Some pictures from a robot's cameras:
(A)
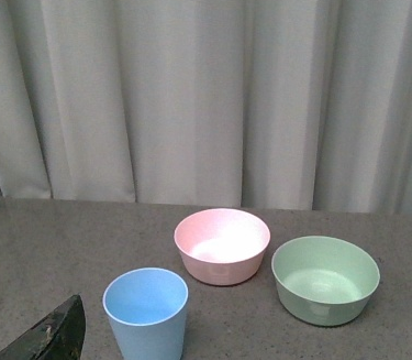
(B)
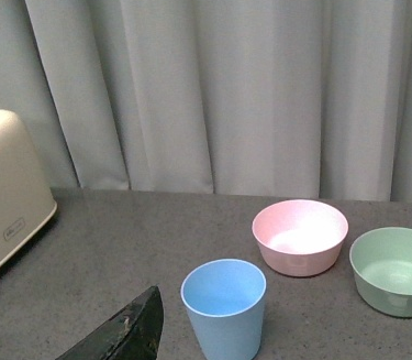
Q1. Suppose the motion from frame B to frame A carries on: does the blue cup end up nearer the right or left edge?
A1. left

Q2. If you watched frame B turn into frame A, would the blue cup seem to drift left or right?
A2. left

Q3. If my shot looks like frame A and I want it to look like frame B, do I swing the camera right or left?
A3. left

